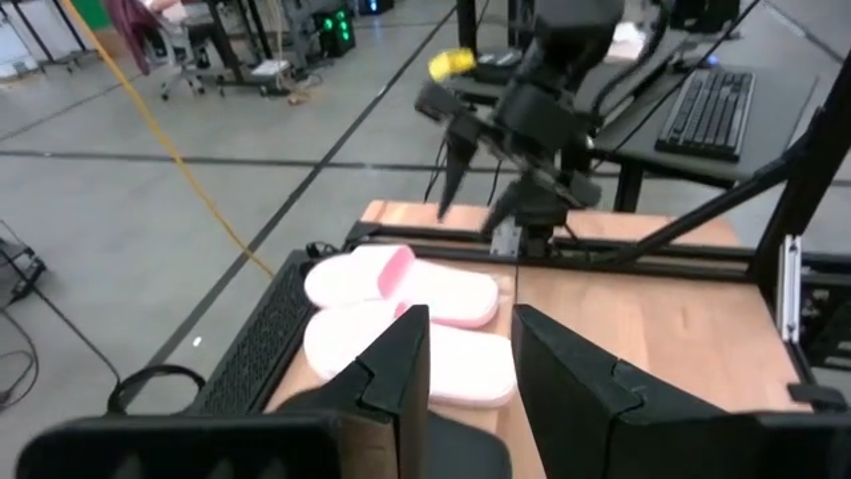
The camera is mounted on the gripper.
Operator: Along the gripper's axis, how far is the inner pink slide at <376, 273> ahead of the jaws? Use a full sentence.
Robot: Looking down the gripper's axis, the fingertips are behind the inner pink slide at <376, 273> by 15.0 inches.
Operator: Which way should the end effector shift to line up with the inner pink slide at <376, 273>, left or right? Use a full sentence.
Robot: Aligning the TCP with the inner pink slide at <376, 273> requires a shift to the left.
